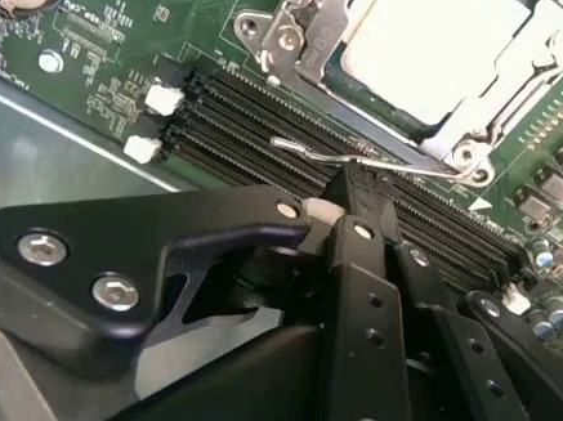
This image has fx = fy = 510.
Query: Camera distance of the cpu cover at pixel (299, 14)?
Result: 15.4 centimeters.
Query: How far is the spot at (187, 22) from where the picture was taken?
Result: 16.5 centimeters.
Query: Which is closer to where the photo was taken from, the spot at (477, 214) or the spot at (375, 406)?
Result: The spot at (375, 406).
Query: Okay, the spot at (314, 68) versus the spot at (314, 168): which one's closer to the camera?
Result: The spot at (314, 68).
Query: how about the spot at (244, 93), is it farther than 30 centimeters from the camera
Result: No.
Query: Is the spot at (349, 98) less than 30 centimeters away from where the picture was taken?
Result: Yes.
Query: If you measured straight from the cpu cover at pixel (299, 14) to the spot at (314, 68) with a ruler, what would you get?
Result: 1.6 centimeters.
